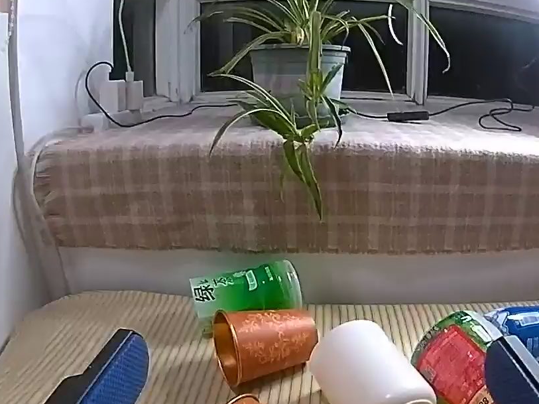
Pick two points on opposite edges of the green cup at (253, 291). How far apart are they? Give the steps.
Actual size ≈ 11.6 cm
Opposite edges: (193, 307), (298, 280)
Size in pixels = √((298 − 193)² + (307 − 280)²) = 108 px
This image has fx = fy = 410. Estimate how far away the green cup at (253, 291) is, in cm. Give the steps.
Distance = focal length × actual size ÷ size in pixels = 410 × 11.6 ÷ 108 = 44.0 cm
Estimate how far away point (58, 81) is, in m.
0.51
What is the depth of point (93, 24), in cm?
58.8
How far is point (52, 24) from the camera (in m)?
0.47
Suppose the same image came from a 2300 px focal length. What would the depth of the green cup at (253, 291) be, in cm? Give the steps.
Distance = focal length × actual size ÷ size in pixels = 2300 × 11.6 ÷ 108 = 247.0 cm
